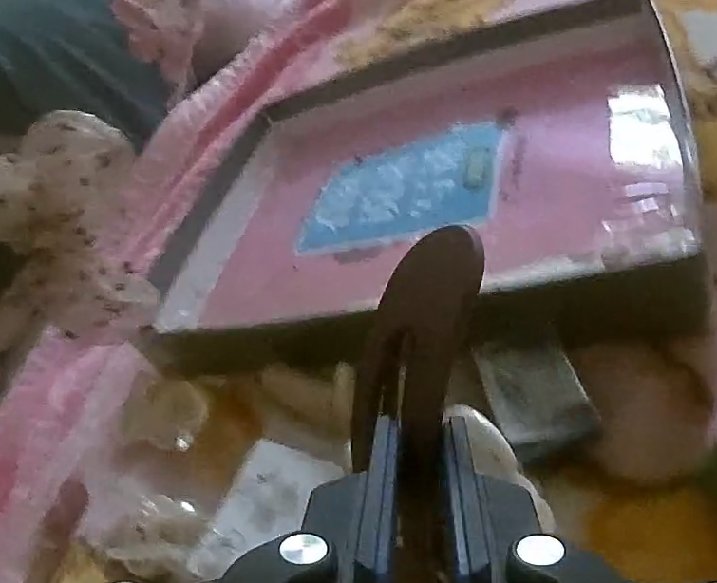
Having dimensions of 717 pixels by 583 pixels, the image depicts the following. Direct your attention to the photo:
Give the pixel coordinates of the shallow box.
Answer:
(686, 141)

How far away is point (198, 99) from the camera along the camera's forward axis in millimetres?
600

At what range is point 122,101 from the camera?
0.55 m

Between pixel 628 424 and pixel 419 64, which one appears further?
pixel 419 64

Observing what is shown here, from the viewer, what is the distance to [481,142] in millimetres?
312

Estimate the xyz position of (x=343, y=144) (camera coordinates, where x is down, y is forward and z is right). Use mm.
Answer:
(-103, 401, -12)

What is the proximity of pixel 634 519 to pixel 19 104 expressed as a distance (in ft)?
1.95

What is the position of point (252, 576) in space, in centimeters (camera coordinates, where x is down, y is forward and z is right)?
(3.9, 7.2, -1.5)

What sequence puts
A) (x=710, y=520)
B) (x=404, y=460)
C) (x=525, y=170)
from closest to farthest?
(x=404, y=460)
(x=710, y=520)
(x=525, y=170)

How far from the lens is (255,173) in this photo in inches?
16.78

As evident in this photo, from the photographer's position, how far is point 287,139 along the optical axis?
449 mm

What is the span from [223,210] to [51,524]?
0.779ft

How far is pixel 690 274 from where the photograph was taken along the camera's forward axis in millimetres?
160

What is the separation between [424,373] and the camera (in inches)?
4.51

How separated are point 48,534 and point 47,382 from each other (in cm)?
17.2

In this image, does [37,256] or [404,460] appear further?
[37,256]

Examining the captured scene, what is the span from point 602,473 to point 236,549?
127 millimetres

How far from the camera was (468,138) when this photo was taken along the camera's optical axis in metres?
0.32
